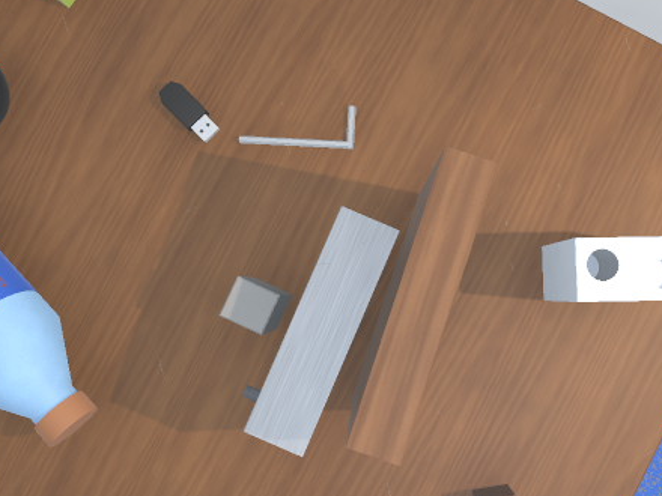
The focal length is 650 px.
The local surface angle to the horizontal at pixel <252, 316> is 0 deg.
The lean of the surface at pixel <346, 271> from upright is 90 deg.
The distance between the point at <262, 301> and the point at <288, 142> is 11 centimeters.
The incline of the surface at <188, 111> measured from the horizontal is 1 deg.
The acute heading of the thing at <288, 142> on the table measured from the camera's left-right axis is 3 deg.
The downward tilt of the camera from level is 85 deg.
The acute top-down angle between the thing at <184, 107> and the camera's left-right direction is 46 deg.
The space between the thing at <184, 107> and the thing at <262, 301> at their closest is 9 centimeters.
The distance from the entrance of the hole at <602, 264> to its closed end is 3 centimeters.
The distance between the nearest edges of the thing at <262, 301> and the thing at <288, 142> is 8 centimeters.
